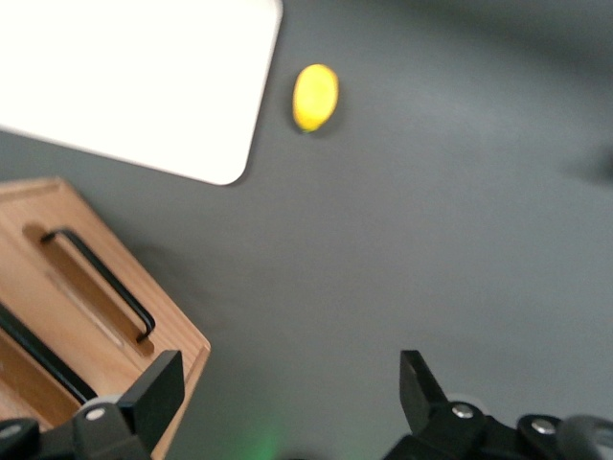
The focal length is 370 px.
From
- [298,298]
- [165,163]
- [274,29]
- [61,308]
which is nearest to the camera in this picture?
[61,308]

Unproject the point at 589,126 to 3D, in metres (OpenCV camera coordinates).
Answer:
(0.407, -0.151, 0.534)

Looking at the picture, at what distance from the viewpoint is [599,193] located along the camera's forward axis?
0.558m

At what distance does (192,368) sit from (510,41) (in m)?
0.643

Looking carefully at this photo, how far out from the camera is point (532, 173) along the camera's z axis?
1.803 feet

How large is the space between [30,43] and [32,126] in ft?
0.356

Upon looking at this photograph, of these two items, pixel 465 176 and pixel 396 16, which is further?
pixel 465 176

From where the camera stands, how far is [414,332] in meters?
0.611

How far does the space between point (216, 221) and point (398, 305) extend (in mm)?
317

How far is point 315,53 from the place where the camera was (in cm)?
50.3

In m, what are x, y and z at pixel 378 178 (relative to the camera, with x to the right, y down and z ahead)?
(0.100, -0.077, 0.547)

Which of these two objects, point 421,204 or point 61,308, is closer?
point 61,308

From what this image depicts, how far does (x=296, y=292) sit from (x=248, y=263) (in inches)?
3.53

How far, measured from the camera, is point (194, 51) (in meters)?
0.496

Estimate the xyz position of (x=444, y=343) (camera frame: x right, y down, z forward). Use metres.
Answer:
(0.225, 0.190, 0.617)

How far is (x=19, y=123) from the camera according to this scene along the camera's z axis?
51.4cm

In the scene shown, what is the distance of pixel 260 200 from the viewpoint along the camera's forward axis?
552mm

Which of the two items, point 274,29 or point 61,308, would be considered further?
point 274,29

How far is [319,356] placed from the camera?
61.9 cm

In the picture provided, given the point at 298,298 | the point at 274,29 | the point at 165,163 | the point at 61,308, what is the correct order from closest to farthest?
the point at 61,308 < the point at 274,29 < the point at 165,163 < the point at 298,298

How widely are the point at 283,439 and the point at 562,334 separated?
20.31 inches

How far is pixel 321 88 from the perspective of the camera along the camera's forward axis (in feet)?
1.576

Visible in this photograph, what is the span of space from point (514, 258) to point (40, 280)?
643 mm
